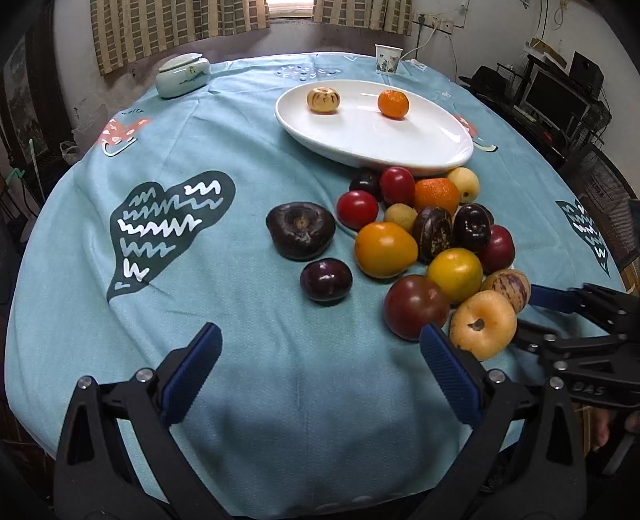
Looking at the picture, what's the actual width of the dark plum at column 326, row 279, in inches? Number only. 1.2
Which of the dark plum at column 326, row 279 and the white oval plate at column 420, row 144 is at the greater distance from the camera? white oval plate
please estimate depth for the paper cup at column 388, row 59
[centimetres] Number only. 45.7
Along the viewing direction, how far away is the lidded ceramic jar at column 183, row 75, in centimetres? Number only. 36.1
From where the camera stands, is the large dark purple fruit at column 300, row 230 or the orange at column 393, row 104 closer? large dark purple fruit
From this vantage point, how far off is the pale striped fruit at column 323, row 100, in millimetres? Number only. 280
